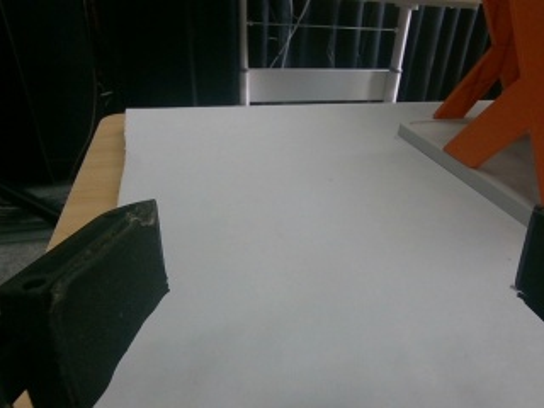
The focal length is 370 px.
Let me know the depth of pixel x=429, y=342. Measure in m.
0.155m
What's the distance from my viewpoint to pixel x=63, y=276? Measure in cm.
6.3cm
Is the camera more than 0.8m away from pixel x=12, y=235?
yep
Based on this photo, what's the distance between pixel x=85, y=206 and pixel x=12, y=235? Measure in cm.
124.0cm
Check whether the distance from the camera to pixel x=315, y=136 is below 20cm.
nope
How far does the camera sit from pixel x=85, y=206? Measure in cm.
28.2cm
